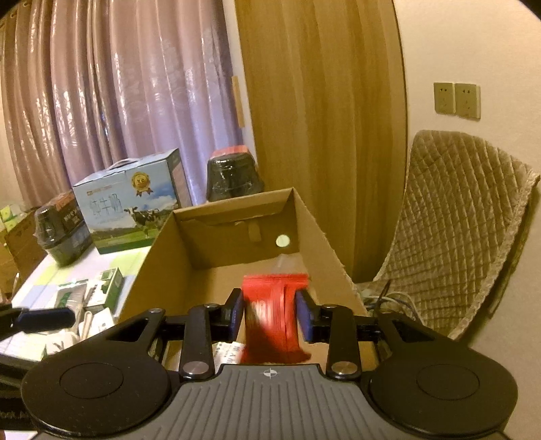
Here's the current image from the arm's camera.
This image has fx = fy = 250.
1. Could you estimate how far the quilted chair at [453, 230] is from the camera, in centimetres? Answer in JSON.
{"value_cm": 50.1}
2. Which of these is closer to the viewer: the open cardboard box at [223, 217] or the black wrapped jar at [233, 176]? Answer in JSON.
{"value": "open cardboard box"}
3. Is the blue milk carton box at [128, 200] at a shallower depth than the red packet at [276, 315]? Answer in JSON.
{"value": false}
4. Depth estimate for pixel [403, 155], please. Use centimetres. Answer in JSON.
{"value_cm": 73.5}
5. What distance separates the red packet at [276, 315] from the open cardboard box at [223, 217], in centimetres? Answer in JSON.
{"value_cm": 30.5}
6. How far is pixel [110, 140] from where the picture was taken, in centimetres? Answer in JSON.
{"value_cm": 121.2}
